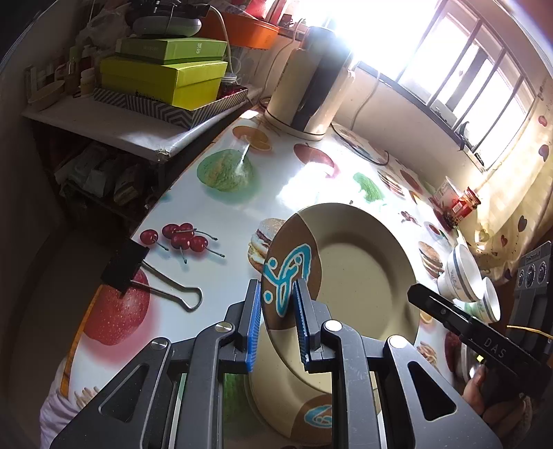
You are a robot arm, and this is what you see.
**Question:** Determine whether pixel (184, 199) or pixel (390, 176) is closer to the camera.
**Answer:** Pixel (184, 199)

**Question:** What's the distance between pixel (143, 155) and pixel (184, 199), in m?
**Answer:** Approximately 0.129 metres

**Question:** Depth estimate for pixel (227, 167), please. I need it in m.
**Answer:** Approximately 0.274 metres

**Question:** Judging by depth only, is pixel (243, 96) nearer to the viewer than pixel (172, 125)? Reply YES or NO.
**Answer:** NO

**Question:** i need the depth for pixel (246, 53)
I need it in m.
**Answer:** Approximately 0.394 metres

